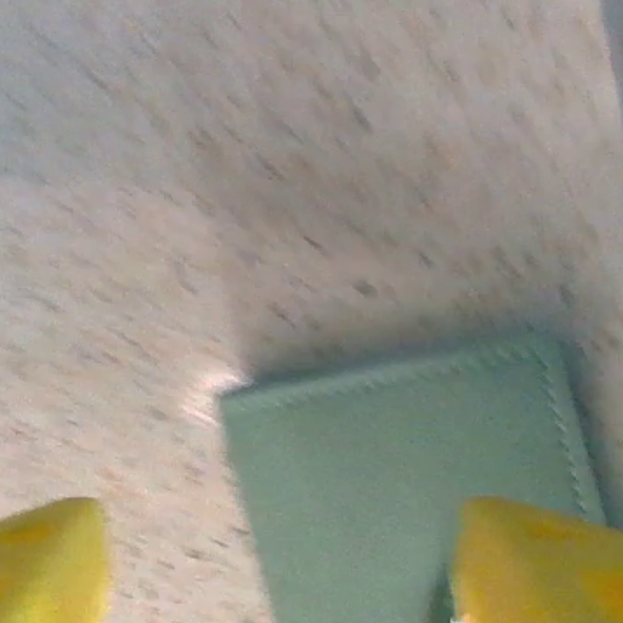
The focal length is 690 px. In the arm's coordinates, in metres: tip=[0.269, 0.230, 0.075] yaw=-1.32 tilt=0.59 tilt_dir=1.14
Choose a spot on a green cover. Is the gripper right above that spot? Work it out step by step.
Green cover: at (360, 463)
Where the gripper would land: (416, 406)
Offset right in the image ≈ -0.013 m
Offset up in the image ≈ -0.014 m
Image right, in the arm's axes = (cos(yaw), sin(yaw)) = (cos(-1.32), sin(-1.32)) = (0.248, -0.969)
Image up, in the arm's axes = (-sin(yaw), cos(yaw)) = (0.969, 0.248)
Move = offset right * image right + offset up * image up = -0.013 * (0.248, -0.969) + (-0.014) * (0.969, 0.248) = (-0.017, 0.009) m
Target = tip + move = (0.269, 0.230) + (-0.017, 0.009) = (0.252, 0.239) m
Length of the move = sqrt((-0.017)^2 + 0.009^2) = 0.019 m
Lined up (within 0.02 m)? 0.019 < 0.02, so yes
